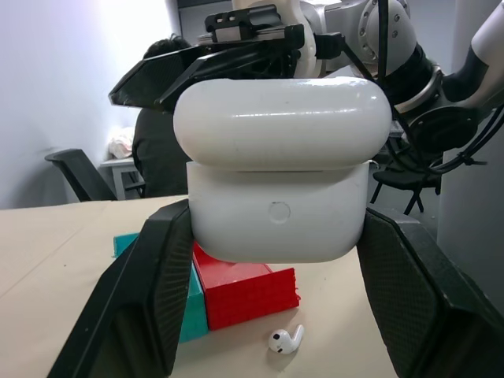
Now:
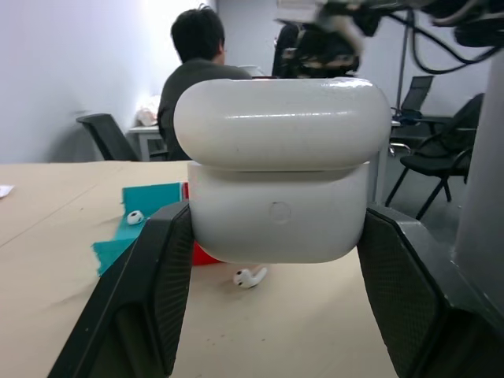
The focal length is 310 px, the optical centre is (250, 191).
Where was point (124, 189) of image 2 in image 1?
[115, 238]
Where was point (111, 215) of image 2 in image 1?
[101, 269]
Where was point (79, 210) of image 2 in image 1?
[62, 266]
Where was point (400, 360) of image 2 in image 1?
on the gripper
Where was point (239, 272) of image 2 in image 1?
[277, 336]
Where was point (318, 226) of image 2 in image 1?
moved
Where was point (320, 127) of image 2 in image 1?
moved
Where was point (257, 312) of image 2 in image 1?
out of view
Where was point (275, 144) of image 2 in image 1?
moved
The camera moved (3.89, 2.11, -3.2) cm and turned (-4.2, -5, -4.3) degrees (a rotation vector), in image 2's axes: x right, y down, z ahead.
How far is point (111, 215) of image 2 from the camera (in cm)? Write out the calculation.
In image 1: (101, 269)
Lens distortion: small
Without the rotation = (101, 269) rotated by (4.2, 5, 4.3) degrees = (131, 233)
Parallax in x = 131 − 111 = 20 px
Pixels from centre = 131 − 250 = -119 px
Depth = (focal length × move right − pixels from centre × move ahead) ÷ parallax = (310 × 3.89 − (-119) × (-3.2)) ÷ 20 = (1205.9 − 380.8) ÷ 20 = 825.1 ÷ 20 = 41.3 cm
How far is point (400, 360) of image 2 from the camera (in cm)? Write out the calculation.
In image 1: it moves with the camera, so can't triangulate
Estimated depth ≈ 6.9 cm
